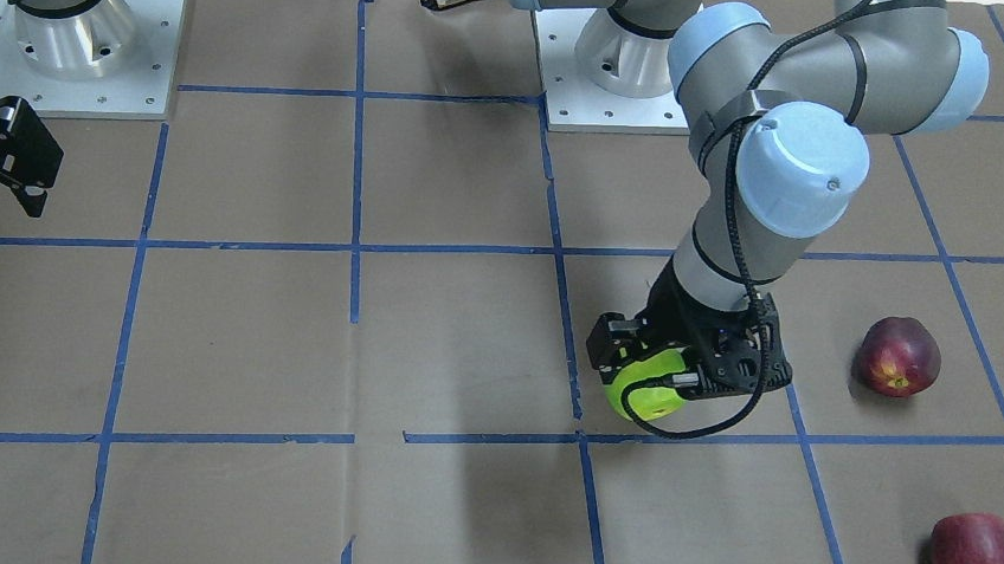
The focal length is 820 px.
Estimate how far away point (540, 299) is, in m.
0.948
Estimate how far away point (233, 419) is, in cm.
86.1
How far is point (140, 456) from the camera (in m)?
0.834
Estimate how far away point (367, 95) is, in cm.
108.9
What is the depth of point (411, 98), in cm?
109.5
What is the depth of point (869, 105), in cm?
58.9
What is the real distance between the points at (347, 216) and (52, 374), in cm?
37.1
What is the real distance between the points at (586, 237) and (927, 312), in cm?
40.3
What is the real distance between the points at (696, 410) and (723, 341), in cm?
28.1
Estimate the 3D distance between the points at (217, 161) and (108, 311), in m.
0.239
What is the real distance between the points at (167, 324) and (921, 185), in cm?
95.2
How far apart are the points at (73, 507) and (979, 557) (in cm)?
85.1
